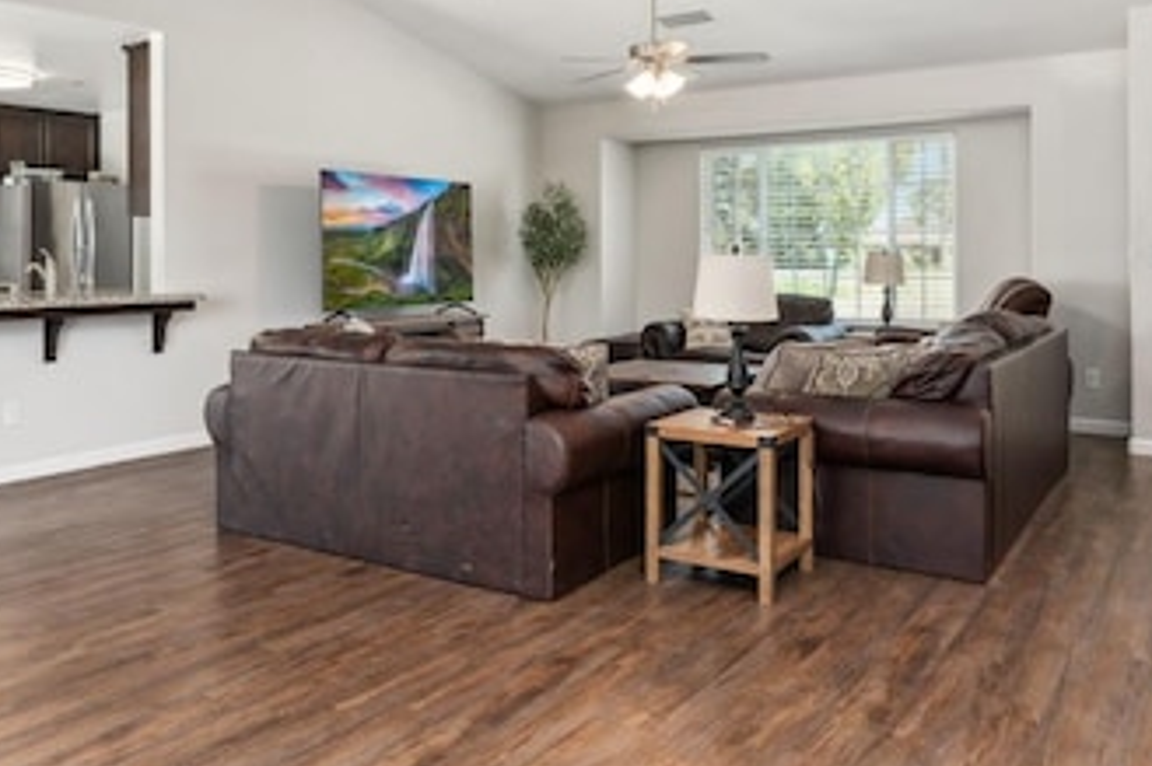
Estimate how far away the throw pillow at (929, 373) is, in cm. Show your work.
Endpoints: (890, 395), (980, 358)
Real span ≈ 35.3 cm
Span in pixels = √((980 - 890)² + (395 - 358)²) = 97 px
Focal length ≈ 1090 px
Distance from the camera = focal length × real span / span in pixels = 1090 × 35.3 / 97 = 396.7 cm
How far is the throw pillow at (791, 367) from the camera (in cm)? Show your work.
Endpoints: (753, 391), (822, 346)
Real span ≈ 32.4 cm
Span in pixels = √((822 - 753)² + (391 - 346)²) = 82 px
Distance from the camera = focal length × real span / span in pixels = 1090 × 32.4 / 82 = 430.7 cm
